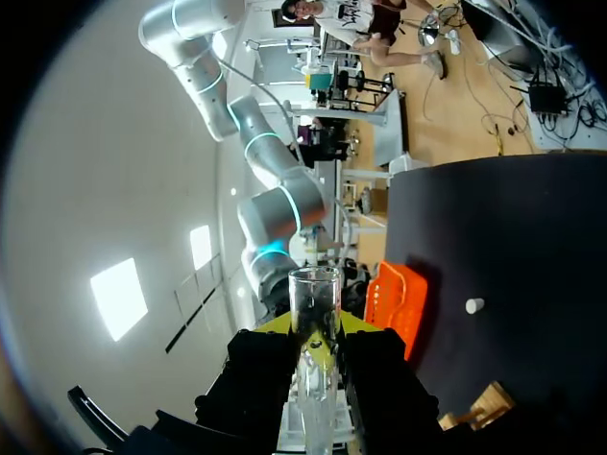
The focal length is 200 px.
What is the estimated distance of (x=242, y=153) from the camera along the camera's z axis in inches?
182.65

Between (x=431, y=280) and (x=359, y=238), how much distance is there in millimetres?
3271

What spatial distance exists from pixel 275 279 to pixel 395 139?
1.984 m

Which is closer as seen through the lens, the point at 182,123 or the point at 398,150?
the point at 398,150

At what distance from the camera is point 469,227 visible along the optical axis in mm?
250

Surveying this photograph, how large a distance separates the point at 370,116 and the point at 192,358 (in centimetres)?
385.0

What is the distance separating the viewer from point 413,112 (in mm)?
1506

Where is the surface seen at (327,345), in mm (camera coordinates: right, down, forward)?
(11, 60, 91)

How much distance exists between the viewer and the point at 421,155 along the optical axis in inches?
58.66

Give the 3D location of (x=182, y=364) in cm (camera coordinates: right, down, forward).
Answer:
(-161.5, 173.5, 184.9)

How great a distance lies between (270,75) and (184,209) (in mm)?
4410

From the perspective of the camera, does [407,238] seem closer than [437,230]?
No

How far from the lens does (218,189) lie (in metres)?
3.486

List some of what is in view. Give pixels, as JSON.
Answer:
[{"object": "clear glass test tube", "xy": [315, 314]}]

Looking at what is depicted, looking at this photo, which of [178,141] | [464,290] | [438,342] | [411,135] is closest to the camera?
[464,290]

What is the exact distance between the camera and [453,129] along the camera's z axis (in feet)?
3.336

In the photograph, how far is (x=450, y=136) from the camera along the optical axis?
1.065 meters

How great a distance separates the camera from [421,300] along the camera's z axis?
1.174 ft
